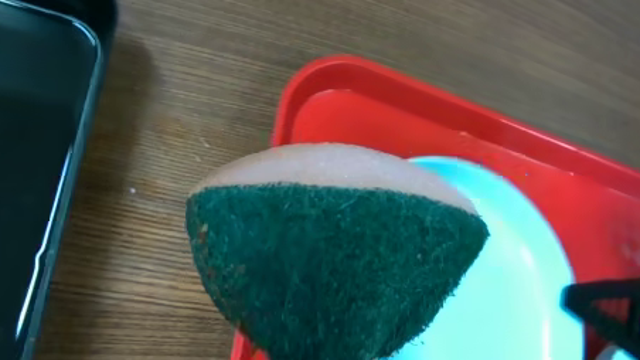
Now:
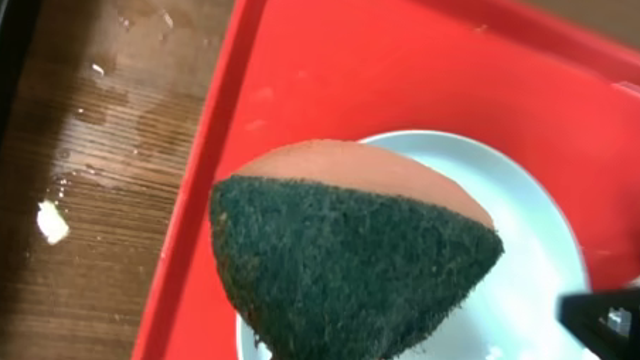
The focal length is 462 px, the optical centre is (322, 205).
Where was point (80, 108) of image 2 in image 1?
[124, 235]
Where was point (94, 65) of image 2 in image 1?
[134, 190]
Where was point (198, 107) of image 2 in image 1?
hidden
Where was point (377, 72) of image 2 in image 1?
hidden
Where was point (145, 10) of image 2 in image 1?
[182, 133]
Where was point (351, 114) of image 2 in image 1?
hidden
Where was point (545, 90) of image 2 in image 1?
[519, 181]
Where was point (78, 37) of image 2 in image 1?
[119, 163]
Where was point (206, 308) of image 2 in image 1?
out of view
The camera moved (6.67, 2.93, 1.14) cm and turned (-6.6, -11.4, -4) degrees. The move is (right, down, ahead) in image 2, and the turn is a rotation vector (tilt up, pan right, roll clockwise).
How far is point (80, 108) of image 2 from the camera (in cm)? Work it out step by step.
Same point in image 1: (124, 235)
Lens distortion: small
Corrected for the turn = (124, 235) rotated by (6.6, 11.4, 4) degrees = (226, 171)
Parallax in x = 226 - 80 = 146 px
Pixels from centre = 226 - 322 = -96 px
Depth = (focal length * move right - pixels from centre * move ahead) / parallax = (462 * 6.67 - (-96) * 1.14) / 146 = (3081.54 - (-109.44)) / 146 = 3190.98 / 146 = 21.9 cm
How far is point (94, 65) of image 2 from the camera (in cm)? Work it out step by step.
Same point in image 1: (134, 190)
Lens distortion: small
Corrected for the turn = (134, 190) rotated by (6.6, 11.4, 4) degrees = (236, 129)
Parallax in x = 236 - 94 = 142 px
Pixels from centre = 236 - 322 = -86 px
Depth = (focal length * move right - pixels from centre * move ahead) / parallax = (462 * 6.67 - (-86) * 1.14) / 142 = (3081.54 - (-98.04)) / 142 = 3179.58 / 142 = 22.4 cm
